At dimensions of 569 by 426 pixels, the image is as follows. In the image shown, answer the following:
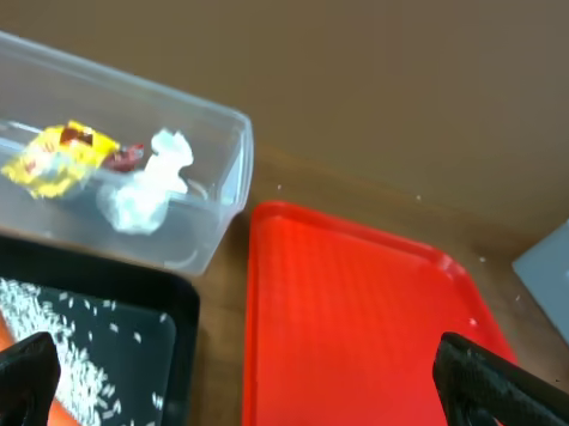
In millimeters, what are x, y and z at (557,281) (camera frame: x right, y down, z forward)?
(379, 96, 572)

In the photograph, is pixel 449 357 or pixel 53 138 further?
pixel 53 138

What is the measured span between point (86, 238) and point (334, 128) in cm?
40.9

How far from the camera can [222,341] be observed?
1.051 ft

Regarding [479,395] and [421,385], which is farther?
[421,385]

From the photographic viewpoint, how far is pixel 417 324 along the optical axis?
43.0cm

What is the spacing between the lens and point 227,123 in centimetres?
43.3

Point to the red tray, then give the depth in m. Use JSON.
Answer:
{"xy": [346, 311], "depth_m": 0.402}

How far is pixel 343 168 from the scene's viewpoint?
2.142ft

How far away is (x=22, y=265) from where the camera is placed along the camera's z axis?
276 mm

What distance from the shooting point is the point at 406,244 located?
0.53 meters

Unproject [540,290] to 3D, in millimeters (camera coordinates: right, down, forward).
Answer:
(367, 111, 588)

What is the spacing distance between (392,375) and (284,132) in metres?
0.38

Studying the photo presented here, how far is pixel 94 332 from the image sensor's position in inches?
10.90

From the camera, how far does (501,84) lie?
582 millimetres

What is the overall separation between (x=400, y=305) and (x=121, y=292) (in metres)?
0.30

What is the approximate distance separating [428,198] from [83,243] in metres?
0.56

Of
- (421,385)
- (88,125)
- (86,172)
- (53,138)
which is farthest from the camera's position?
(88,125)
